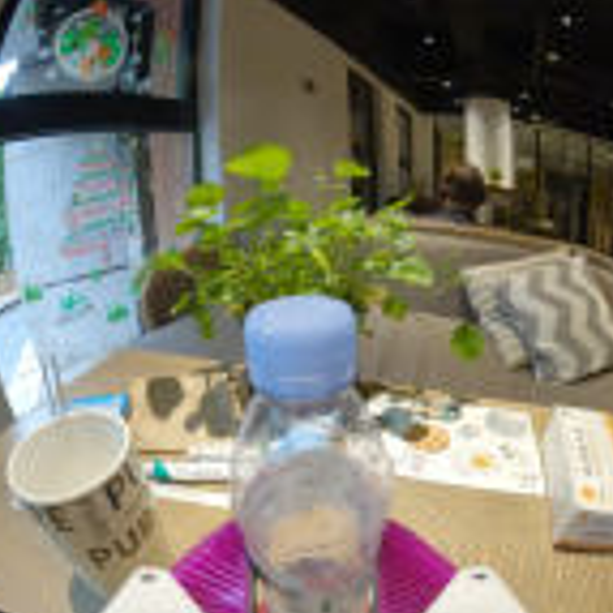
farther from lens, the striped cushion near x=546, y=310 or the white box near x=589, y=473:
the striped cushion
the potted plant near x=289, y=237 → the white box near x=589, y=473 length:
0.355 m
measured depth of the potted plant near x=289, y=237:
0.359 m
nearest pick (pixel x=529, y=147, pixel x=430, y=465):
pixel x=430, y=465
